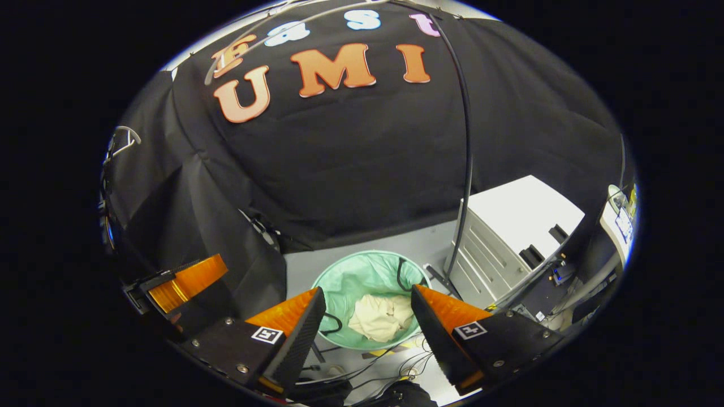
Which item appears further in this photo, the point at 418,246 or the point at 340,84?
the point at 418,246

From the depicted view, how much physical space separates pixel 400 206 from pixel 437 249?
0.394 meters

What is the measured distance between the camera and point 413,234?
118.7 centimetres

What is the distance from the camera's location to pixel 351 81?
2.168 feet

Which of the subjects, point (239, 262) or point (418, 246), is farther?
point (418, 246)

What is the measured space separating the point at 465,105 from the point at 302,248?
128.8cm

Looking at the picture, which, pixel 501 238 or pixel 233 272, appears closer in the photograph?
pixel 501 238

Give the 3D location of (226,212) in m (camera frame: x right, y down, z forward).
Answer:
(-0.777, 0.029, 0.809)

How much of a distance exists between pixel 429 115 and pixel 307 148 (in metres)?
0.672

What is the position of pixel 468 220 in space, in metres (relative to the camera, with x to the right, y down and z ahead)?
(0.421, 0.059, 0.632)

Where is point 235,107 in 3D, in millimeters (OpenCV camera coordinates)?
(-648, -574, 594)

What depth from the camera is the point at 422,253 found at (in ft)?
3.490

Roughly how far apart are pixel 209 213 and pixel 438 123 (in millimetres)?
1370

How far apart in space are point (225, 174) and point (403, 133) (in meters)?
1.003

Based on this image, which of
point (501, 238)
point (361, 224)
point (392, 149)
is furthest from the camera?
point (361, 224)

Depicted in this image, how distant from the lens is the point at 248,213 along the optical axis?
0.933 m

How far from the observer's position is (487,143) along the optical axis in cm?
95.6

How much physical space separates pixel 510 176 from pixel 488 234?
3.405 feet

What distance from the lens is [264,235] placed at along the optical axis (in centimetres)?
105.1

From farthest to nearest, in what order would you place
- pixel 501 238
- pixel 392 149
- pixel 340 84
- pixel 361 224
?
pixel 361 224
pixel 392 149
pixel 340 84
pixel 501 238

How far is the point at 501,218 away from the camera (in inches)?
20.17

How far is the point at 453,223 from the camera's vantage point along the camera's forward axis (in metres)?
1.175

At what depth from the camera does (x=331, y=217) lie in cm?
109.5
